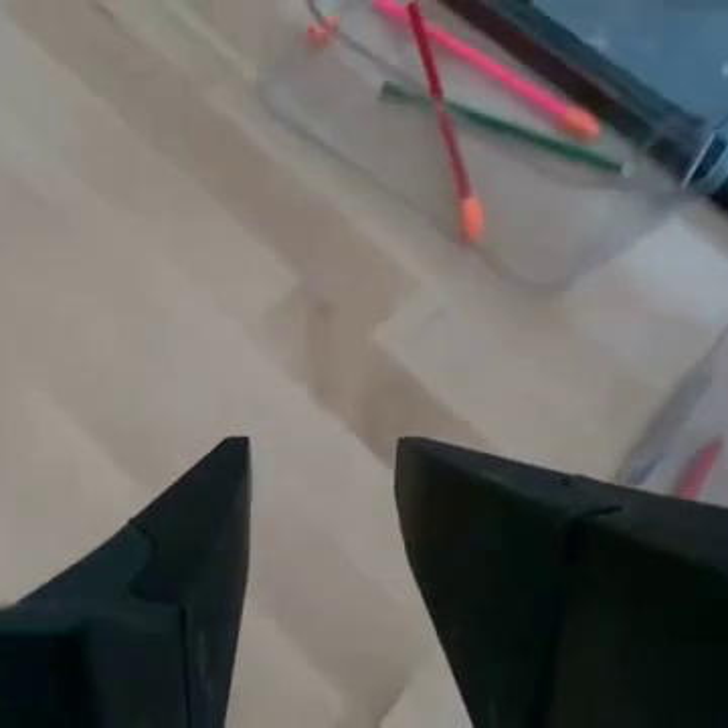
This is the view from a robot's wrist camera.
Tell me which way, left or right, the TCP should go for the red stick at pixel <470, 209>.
Going by the photo, right.
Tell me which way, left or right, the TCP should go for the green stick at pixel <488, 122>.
Going by the photo, right.
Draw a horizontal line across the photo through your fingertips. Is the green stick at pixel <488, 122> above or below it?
In the photo, the green stick at pixel <488, 122> is above the fingertips.
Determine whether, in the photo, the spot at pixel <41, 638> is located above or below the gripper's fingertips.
The spot at pixel <41, 638> appears below the gripper's fingertips in the photo.
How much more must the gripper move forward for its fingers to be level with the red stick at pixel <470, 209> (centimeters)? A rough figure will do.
30 cm more.
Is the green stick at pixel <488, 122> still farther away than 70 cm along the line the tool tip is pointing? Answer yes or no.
No.
